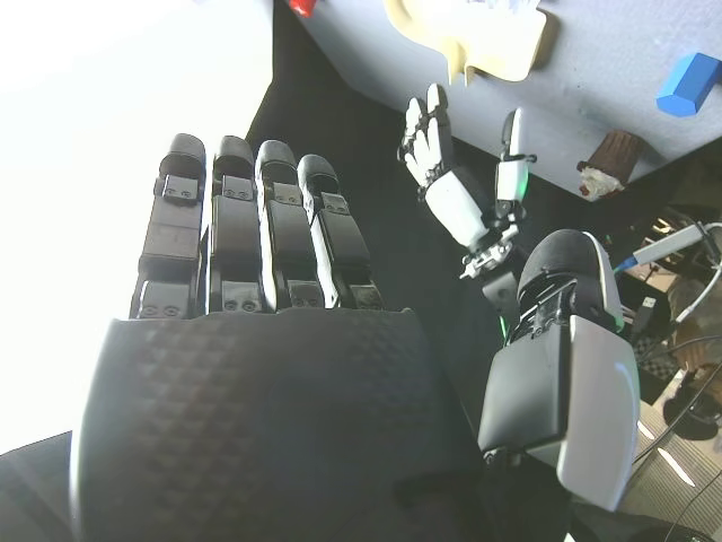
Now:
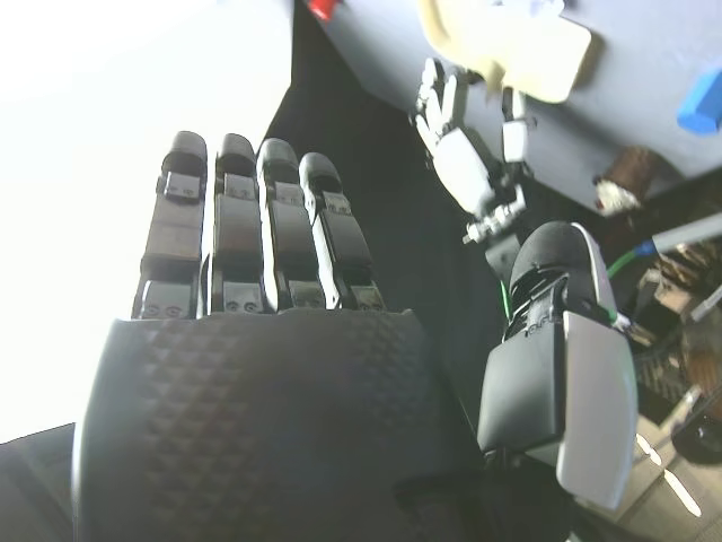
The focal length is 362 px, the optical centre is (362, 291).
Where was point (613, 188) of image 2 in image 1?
[597, 173]
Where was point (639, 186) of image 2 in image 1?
[622, 171]
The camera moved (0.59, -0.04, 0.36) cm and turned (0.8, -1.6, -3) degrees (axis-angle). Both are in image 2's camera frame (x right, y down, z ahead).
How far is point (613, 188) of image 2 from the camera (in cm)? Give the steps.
Match in image 1: (597, 173)
Lens distortion: too large to triangulate
Depth by eye ≈ 42.3 cm
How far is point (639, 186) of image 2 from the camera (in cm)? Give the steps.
Match in image 1: (622, 171)
Lens distortion: too large to triangulate
Depth by eye ≈ 41.3 cm
